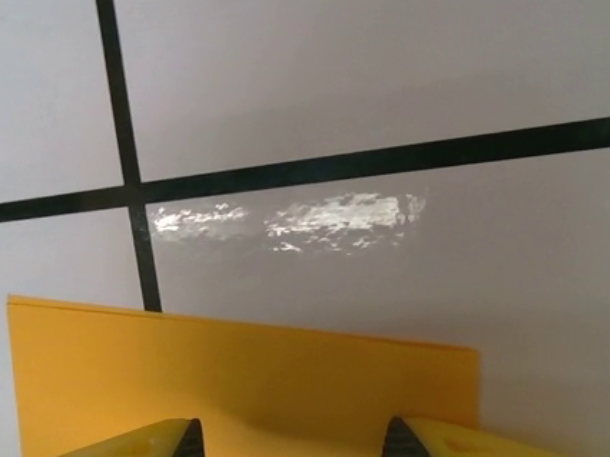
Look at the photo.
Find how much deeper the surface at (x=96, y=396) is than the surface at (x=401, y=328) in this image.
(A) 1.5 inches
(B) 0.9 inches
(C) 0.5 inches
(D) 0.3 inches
B
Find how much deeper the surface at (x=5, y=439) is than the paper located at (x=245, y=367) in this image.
0.9 inches
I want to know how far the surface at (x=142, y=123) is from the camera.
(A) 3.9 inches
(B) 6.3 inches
A
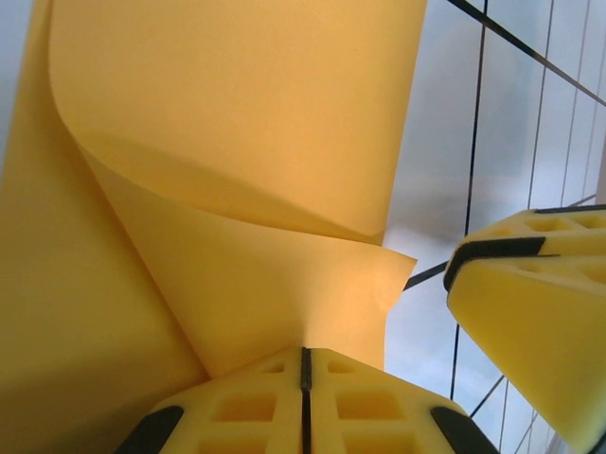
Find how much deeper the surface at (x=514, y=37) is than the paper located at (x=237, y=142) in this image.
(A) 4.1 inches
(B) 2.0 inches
A
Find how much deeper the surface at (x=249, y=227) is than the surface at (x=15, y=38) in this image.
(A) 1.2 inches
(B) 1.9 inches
A
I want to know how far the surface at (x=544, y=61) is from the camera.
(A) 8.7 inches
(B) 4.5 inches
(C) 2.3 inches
A
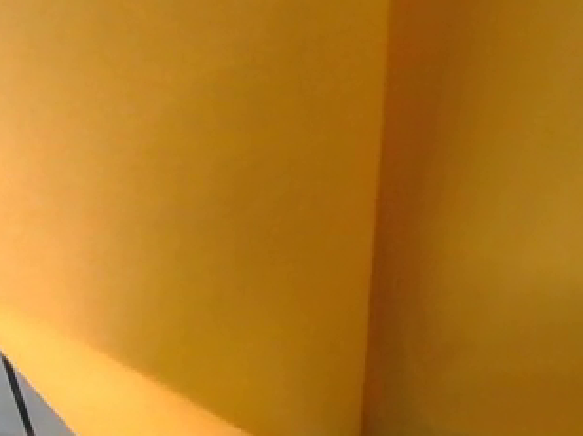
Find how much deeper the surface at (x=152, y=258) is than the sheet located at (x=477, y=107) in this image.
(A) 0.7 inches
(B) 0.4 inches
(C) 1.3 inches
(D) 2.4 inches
C
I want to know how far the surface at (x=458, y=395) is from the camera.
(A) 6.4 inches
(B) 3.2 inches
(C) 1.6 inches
B
